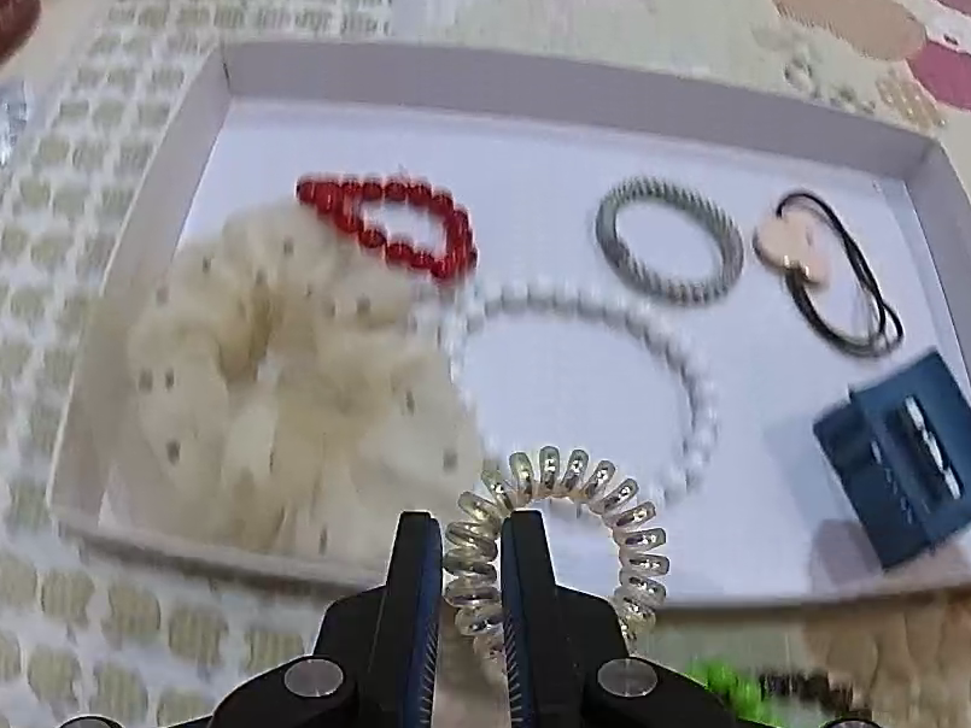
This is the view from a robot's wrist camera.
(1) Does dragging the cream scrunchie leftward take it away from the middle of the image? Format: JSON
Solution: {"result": "yes"}
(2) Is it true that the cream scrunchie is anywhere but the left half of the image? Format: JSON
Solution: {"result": "no"}
